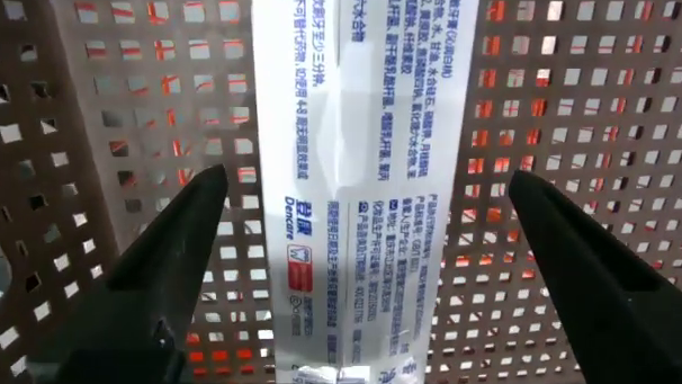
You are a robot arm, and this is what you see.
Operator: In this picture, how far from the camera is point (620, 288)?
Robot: approximately 7.6 cm
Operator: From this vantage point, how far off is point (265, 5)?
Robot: approximately 8.9 cm
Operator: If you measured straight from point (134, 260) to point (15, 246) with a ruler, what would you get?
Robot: approximately 6.7 cm
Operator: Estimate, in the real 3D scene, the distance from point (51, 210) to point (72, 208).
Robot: approximately 0.9 cm
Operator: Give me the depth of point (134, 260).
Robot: approximately 8.2 cm
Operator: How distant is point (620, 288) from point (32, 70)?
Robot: approximately 17.7 cm
